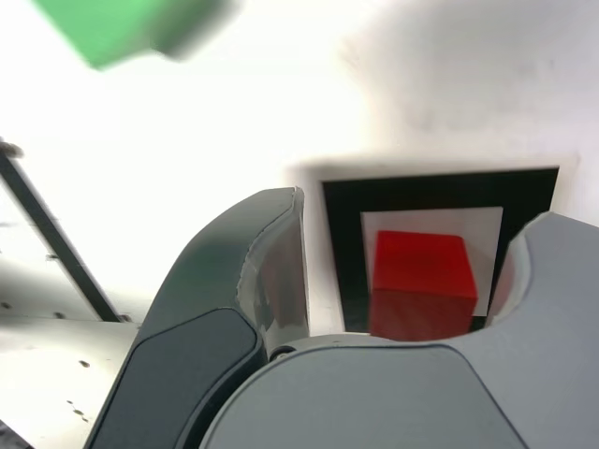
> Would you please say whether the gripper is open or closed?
The gripper is open.
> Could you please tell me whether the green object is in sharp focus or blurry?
It is blurry.
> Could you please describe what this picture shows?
A grey gripper is positioned over a white surface, with a red block on a black-bordered square between its fingers and a blurry green object in the upper left.
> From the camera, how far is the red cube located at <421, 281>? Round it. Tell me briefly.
15 cm from the camera.
